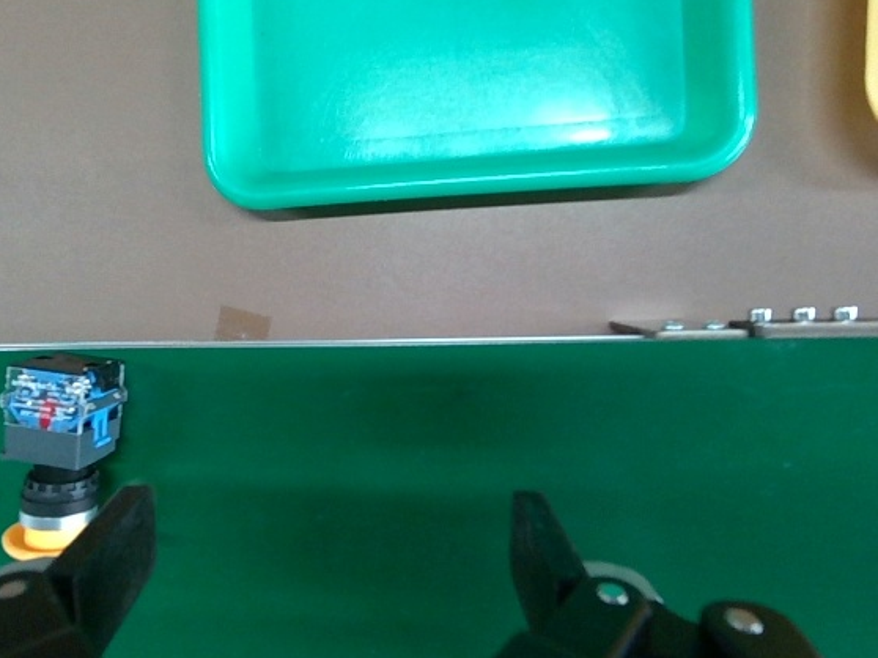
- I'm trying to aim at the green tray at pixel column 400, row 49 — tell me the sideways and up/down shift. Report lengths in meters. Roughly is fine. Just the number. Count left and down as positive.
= [-0.02, -0.16]
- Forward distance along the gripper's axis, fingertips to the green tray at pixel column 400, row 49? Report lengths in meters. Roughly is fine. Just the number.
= 0.16
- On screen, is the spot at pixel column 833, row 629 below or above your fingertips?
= below
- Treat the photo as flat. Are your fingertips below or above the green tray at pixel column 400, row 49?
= below
